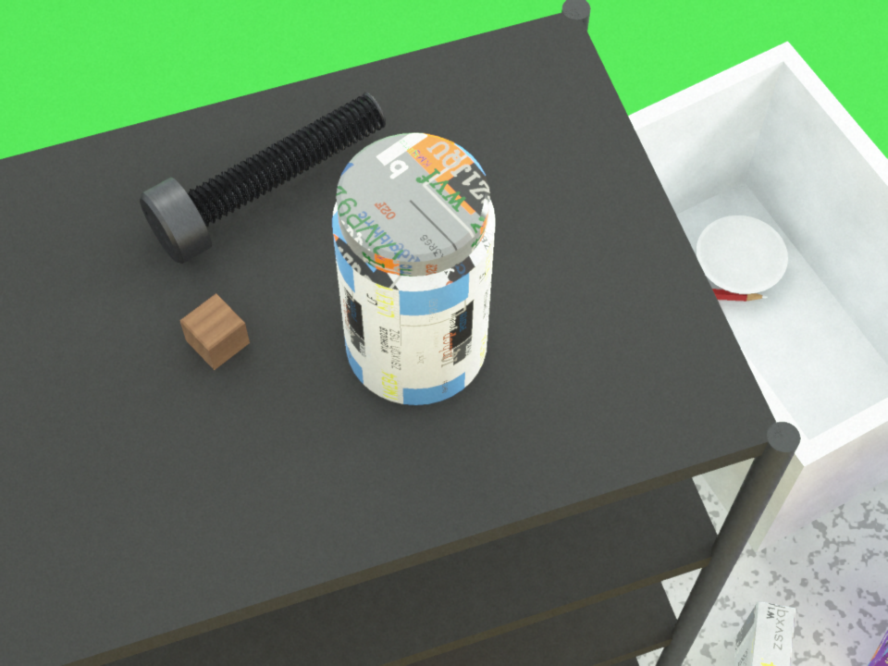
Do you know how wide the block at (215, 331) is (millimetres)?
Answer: 25
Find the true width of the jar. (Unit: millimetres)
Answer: 62
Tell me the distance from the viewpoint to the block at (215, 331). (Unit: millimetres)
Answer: 673
